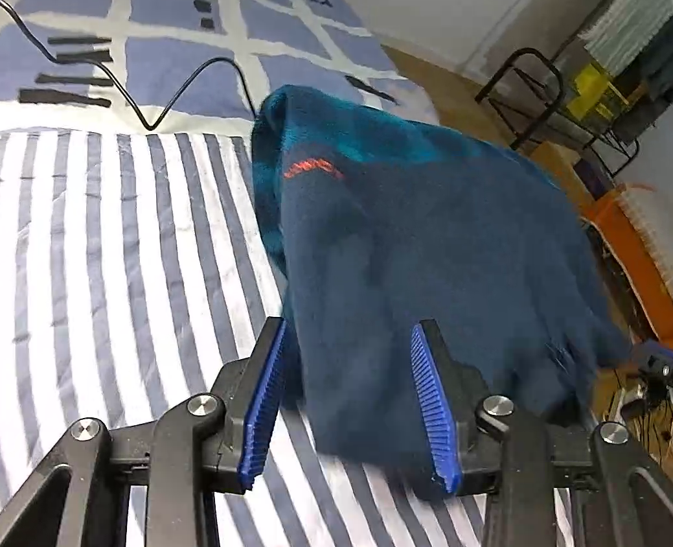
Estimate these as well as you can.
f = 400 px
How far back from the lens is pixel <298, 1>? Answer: about 48.2 centimetres
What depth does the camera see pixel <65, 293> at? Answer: about 16.0 centimetres
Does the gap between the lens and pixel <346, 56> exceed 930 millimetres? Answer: no
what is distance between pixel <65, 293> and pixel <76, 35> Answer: about 25.0 centimetres
